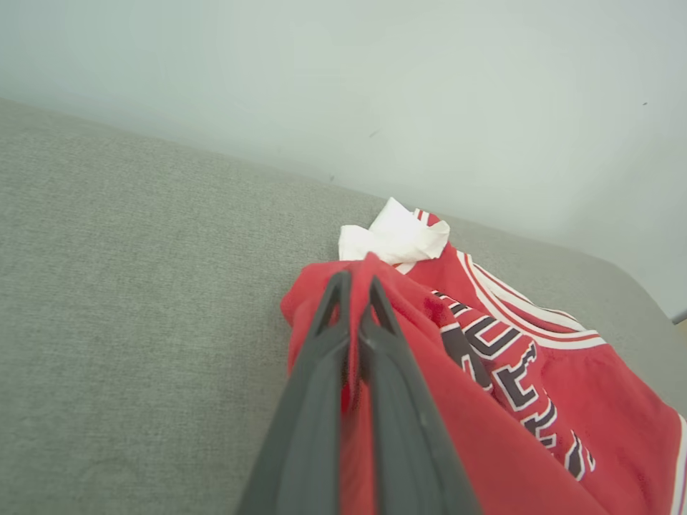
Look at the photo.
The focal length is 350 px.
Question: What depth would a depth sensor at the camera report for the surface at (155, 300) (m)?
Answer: 0.193 m

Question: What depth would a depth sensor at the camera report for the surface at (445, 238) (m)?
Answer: 0.325 m

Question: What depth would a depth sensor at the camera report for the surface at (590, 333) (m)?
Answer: 0.307 m

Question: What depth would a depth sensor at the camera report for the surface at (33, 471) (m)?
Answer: 0.126 m

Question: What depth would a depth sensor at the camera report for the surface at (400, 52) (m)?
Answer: 0.440 m

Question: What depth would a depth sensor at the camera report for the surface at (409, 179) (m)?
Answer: 0.577 m

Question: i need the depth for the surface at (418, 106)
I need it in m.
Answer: 0.493 m

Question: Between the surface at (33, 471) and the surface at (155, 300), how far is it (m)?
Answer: 0.092 m

